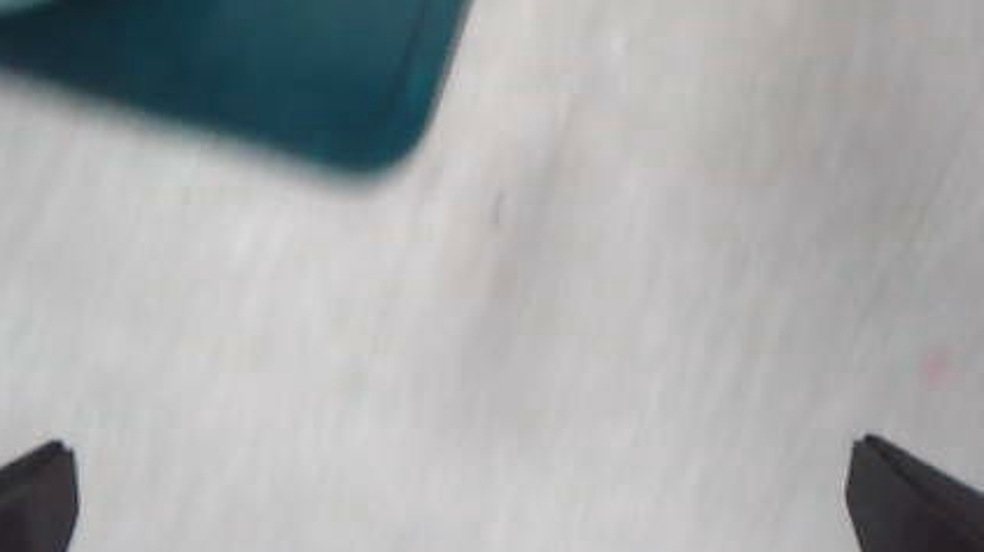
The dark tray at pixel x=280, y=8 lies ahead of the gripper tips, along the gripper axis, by 260 mm.
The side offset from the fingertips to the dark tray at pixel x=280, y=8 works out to 63 mm to the left.
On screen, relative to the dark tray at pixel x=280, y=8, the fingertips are lower.
